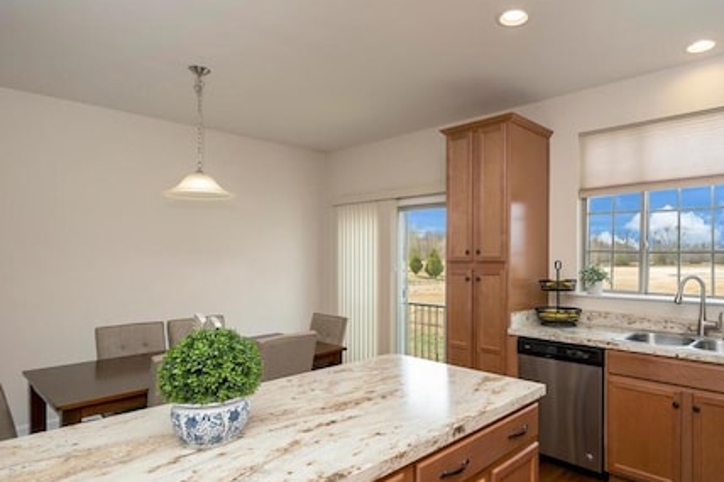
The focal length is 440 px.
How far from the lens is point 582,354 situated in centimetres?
258

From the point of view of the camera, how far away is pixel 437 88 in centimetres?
341

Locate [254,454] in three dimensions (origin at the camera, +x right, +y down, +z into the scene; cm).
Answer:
(-27, 55, 113)

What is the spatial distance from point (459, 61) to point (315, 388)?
2.31 meters

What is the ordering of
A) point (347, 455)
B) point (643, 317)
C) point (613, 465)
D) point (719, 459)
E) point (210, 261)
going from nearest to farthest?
point (347, 455), point (719, 459), point (613, 465), point (643, 317), point (210, 261)

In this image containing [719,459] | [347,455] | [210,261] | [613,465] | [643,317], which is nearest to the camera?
[347,455]

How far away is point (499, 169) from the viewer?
3.11m

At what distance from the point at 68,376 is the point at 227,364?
204 centimetres

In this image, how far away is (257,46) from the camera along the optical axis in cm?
295

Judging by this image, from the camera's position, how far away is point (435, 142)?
171 inches

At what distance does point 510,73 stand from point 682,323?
2094 millimetres

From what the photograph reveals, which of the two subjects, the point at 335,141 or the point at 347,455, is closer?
the point at 347,455

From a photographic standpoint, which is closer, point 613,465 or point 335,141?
point 613,465

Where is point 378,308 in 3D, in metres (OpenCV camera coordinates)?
(0.21, 0.78, 4.90)

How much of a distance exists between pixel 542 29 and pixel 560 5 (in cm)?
24

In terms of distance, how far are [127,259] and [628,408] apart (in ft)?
14.0

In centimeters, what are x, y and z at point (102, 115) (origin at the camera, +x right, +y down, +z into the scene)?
(-218, -105, 432)

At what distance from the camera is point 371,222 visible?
5037mm

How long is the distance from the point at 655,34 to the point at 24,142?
462 centimetres

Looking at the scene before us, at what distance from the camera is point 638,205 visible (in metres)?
3.02

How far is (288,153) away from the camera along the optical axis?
541 cm

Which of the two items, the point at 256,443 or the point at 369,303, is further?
the point at 369,303

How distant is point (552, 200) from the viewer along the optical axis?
338cm
